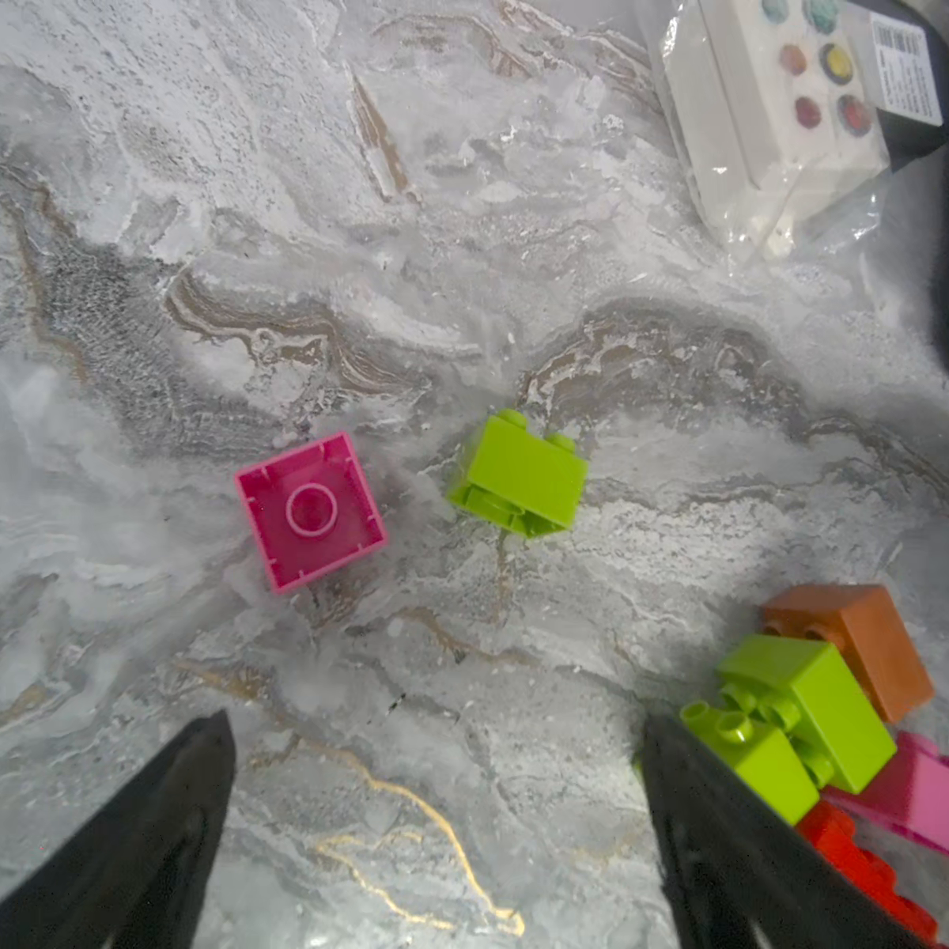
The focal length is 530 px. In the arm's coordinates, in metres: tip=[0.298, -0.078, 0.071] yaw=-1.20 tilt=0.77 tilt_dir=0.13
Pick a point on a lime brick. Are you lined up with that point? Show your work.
Lime brick: pixel (518, 477)
Where the gripper would land, going straight down: (389, 696)
Gap right in the image ≈ 0.030 m
Gap up in the image ≈ 0.055 m
Image right, in the arm's axes = (cos(yaw), sin(yaw)) = (cos(-1.20), sin(-1.20)) = (0.362, -0.932)
Image up, in the arm's axes = (-sin(yaw), cos(yaw)) = (0.932, 0.362)
Move = gap right × image right + gap up × image up = 0.030 × (0.362, -0.932) + 0.055 × (0.932, 0.362) = (0.062, -0.008) m
Goal = tip + move = (0.298, -0.078) + (0.062, -0.008) = (0.360, -0.086) m
Distance to move = √(0.062² + (-0.008)²) = 0.063 m
Lined up (within 0.02 m)? 0.063 ≥ 0.02, so no
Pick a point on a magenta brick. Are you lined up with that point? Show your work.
Magenta brick: pixel (311, 511)
Where the gripper would land, going straight down: (389, 696)
Gap right in the image ≈ -0.025 m
Gap up in the image ≈ 0.047 m
Image right, in the arm's axes = (cos(yaw), sin(yaw)) = (cos(-1.20), sin(-1.20)) = (0.362, -0.932)
Image up, in the arm's axes = (-sin(yaw), cos(yaw)) = (0.932, 0.362)
Move = gap right × image right + gap up × image up = -0.025 × (0.362, -0.932) + 0.047 × (0.932, 0.362) = (0.035, 0.040) m
Goal = tip + move = (0.298, -0.078) + (0.035, 0.040) = (0.333, -0.038) m
Distance to move = √(0.035² + 0.040²) = 0.053 m
Lined up (within 0.02 m)? 0.053 ≥ 0.02, so no
